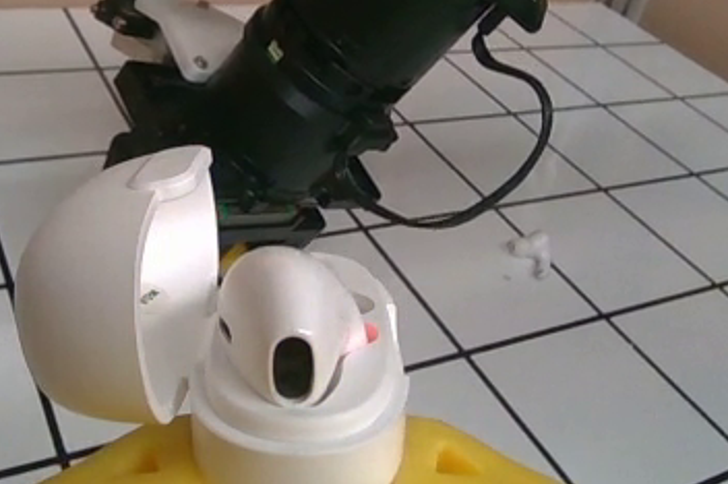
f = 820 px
What's the distance to the lid located at (118,267) from the camera position?
[1] 15.4 cm [2] 7.0 cm [3] 3.2 cm
-> [2]
will need to grip the earbud located at (288,319), how wide is it
-> 1.3 cm.
Estimate how far from the lens the earbud located at (288,319) is.
[1] 3.7 cm [2] 7.1 cm
-> [2]
Now find how far the lid located at (118,267) is from the earbud located at (288,319).
[1] 1.5 cm [2] 2.8 cm
-> [1]
